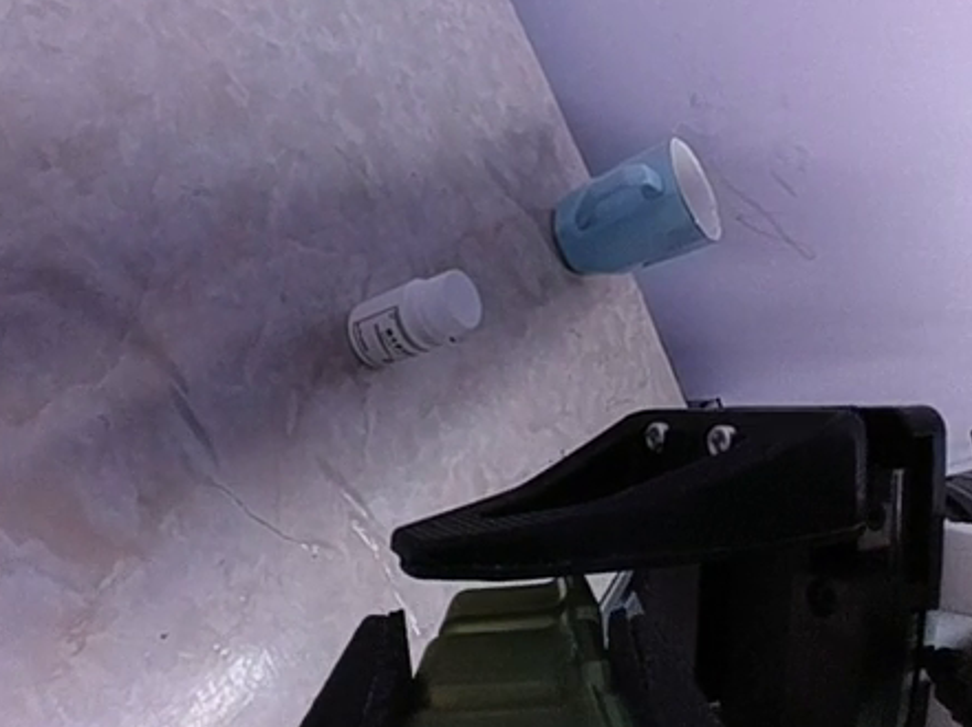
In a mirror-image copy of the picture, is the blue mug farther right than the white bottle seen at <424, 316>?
No.
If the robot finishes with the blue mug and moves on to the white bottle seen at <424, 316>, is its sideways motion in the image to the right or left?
Left.
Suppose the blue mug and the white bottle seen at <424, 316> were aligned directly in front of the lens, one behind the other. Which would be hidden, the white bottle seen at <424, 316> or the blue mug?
The blue mug.
